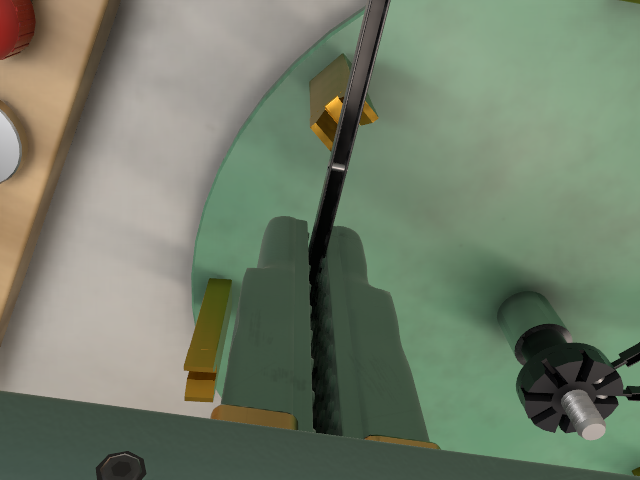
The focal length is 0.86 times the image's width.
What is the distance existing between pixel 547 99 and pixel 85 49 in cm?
16.5

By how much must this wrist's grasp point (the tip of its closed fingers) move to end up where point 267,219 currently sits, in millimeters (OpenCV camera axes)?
(-18, -12, 75)

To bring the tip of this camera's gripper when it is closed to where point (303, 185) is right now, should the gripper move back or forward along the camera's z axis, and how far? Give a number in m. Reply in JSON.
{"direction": "forward", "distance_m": 0.068}

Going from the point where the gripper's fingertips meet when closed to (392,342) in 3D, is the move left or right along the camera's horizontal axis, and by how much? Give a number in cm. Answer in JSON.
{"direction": "right", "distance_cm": 1.7}

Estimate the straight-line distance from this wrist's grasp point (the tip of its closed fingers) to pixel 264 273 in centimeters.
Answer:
3.6

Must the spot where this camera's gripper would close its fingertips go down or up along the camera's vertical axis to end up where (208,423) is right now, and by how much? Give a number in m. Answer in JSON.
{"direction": "down", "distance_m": 0.017}

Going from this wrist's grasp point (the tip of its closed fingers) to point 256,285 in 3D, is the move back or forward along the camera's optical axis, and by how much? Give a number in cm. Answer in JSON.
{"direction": "back", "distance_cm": 3.9}

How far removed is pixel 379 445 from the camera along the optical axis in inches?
2.59

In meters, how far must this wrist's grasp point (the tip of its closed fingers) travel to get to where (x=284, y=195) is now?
0.07

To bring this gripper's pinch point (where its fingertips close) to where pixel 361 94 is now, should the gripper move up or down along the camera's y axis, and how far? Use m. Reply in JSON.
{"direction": "up", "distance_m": 0.035}

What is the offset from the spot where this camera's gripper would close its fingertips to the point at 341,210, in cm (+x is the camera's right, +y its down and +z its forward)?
(1.2, -1.6, 7.4)

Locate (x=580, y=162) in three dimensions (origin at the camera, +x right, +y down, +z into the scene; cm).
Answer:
(10.3, -3.1, 21.9)

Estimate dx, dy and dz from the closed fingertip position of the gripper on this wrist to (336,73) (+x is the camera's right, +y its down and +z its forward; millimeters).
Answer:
(9, -57, 26)

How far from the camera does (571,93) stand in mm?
206

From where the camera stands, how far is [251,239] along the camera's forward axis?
23.1cm

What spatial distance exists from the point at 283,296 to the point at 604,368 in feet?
0.47

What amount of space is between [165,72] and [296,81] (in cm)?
5.0

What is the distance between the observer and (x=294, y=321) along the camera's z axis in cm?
10.6

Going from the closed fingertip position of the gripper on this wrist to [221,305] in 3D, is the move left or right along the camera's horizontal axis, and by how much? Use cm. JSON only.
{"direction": "left", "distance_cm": 3.6}

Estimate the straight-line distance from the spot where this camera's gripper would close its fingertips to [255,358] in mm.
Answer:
62
